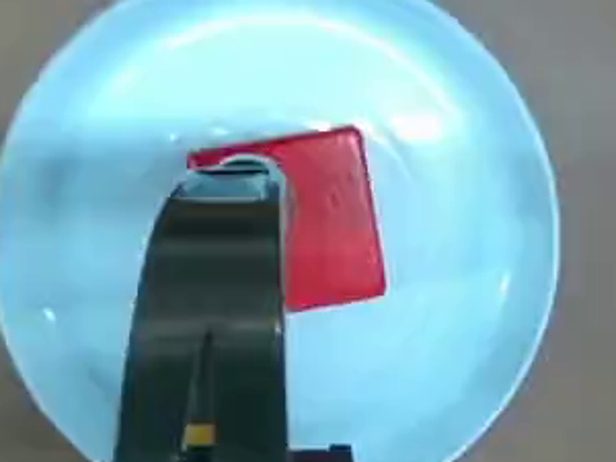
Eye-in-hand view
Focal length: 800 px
the surface at (522, 177) range from camera - 27cm
the surface at (292, 89) range from camera - 27cm
the surface at (169, 352) range from camera - 12cm
the surface at (5, 198) range from camera - 25cm
the surface at (60, 161) range from camera - 26cm
the surface at (430, 380) range from camera - 28cm
the surface at (292, 120) camera range - 27cm
the surface at (430, 380) ↔ the surface at (292, 120) distance - 10cm
